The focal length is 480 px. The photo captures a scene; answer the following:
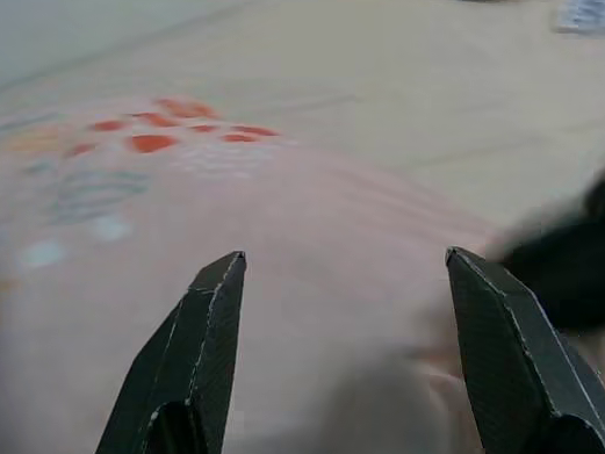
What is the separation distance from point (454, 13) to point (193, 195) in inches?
33.77

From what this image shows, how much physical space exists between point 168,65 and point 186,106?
0.487 meters

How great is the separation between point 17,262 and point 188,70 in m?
0.651

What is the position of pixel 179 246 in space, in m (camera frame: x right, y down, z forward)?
(-0.062, 0.010, 0.234)

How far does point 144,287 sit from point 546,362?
0.181 m

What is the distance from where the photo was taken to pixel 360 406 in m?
0.180

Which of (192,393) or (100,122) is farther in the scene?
(100,122)

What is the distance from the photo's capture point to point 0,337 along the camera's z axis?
20.5cm

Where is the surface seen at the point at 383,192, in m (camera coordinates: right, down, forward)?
(0.049, -0.022, 0.290)

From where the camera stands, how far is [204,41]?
90.2 centimetres

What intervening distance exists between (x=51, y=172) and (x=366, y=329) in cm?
22.5

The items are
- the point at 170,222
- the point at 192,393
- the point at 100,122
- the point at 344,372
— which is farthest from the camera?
the point at 100,122

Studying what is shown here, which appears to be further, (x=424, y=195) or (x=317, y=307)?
(x=424, y=195)

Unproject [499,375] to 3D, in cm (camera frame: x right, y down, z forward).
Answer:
(3.3, 2.5, 8.1)

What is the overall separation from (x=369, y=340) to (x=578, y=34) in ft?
2.807

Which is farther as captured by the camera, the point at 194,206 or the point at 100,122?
the point at 100,122

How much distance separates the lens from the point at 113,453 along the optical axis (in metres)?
0.062

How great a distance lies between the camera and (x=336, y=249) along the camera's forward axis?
0.755 feet

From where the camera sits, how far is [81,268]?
226 mm

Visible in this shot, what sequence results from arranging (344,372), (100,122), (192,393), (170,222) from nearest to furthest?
(192,393)
(344,372)
(170,222)
(100,122)

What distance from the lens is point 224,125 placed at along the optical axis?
350 mm

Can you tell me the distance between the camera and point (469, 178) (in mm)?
527

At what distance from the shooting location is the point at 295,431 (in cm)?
17.3
